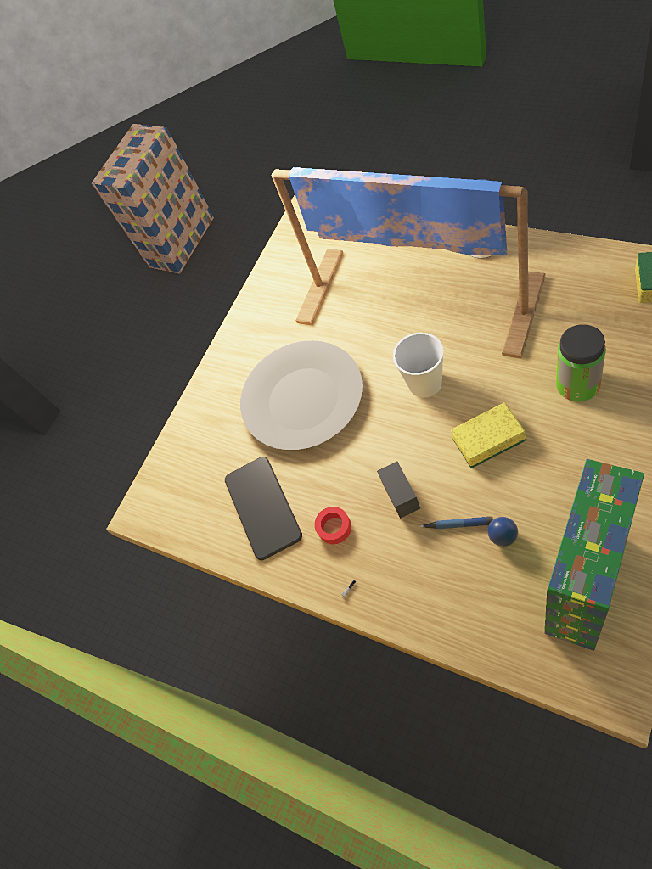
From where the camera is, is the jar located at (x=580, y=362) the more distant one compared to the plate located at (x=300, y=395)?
No
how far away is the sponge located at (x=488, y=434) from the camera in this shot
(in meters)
1.02 meters
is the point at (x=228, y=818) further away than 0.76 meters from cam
Yes
